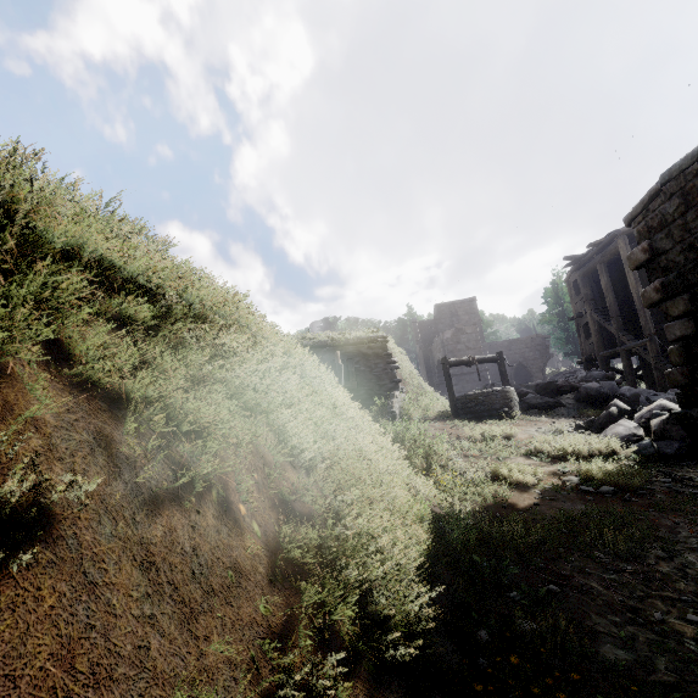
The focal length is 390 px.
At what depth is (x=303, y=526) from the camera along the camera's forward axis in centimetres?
215

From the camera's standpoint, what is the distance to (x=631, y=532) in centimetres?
425

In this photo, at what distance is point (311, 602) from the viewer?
72.4 inches

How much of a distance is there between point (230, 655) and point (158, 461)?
0.82 metres

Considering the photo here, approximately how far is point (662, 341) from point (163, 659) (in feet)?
78.1

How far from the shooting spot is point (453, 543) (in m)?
3.89

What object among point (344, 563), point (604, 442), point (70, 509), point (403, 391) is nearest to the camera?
point (70, 509)

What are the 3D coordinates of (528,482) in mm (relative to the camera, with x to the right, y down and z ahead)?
(2677, 2018, 5908)

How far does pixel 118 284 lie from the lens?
6.79ft

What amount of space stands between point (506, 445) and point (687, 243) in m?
4.83

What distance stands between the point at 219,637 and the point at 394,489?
99.9 inches

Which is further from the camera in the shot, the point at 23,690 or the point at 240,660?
the point at 240,660

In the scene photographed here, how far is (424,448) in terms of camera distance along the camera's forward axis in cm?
701

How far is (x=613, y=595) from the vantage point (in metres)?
3.29

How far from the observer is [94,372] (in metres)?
1.63

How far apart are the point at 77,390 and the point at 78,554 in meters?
0.64

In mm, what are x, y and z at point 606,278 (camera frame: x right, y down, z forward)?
(13797, -3766, 21383)

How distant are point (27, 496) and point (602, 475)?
6843 millimetres

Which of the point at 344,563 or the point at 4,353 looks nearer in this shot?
the point at 4,353

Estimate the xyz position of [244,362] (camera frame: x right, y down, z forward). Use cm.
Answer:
(-73, 10, 267)

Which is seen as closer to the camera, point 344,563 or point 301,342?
point 344,563

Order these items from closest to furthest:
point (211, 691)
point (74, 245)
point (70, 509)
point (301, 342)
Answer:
point (70, 509) < point (211, 691) < point (74, 245) < point (301, 342)

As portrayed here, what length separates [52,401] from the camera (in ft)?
4.75
